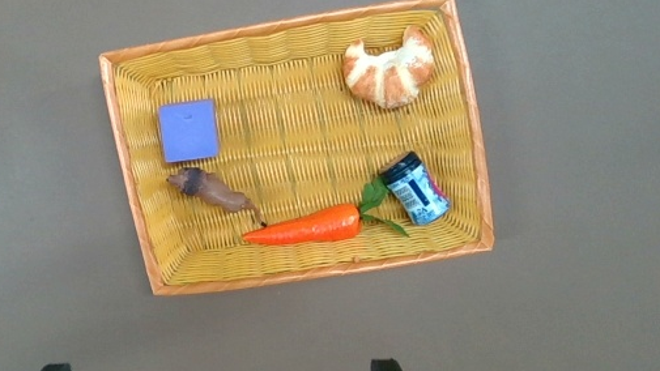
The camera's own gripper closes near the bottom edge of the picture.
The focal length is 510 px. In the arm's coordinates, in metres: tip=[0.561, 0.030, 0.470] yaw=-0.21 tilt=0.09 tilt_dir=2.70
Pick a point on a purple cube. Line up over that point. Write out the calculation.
Purple cube: pixel (186, 123)
Where the gripper would land: (278, 196)
Offset right in the image ≈ -0.099 m
Offset up in the image ≈ 0.090 m
Image right, in the arm's axes = (cos(yaw), sin(yaw)) = (cos(-0.21), sin(-0.21)) = (0.978, -0.208)
Image up, in the arm's axes = (-sin(yaw), cos(yaw)) = (0.208, 0.978)
Move = offset right · image right + offset up · image up = -0.099 · (0.978, -0.208) + 0.090 · (0.208, 0.978) = (-0.078, 0.109) m
New position = tip + move = (0.561, 0.030) + (-0.078, 0.109) = (0.483, 0.139) m
Length of the move = √((-0.078)² + 0.109²) = 0.134 m
Lined up before the move (within 0.02 m)? 0.134 ≥ 0.02, so no
